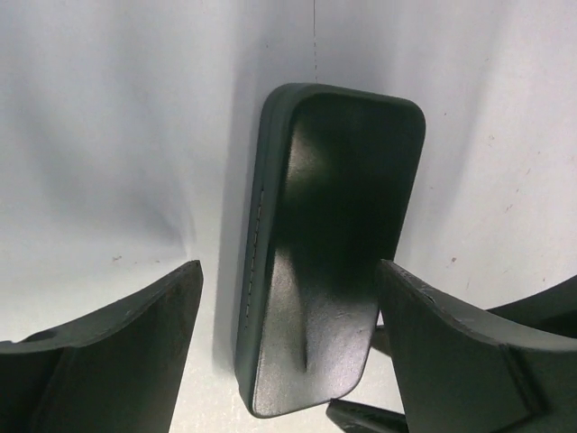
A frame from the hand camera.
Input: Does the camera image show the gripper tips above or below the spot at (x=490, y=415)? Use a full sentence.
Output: In the camera image, the gripper tips are above the spot at (x=490, y=415).
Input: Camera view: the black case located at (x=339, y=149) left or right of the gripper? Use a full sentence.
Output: From the hand's current position, the black case is to the right.
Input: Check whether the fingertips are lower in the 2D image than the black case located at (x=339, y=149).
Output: Yes.
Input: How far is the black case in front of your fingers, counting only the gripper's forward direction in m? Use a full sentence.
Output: Only counting the approach direction, the black case is forward of the fingertip plane by 0.030 m.
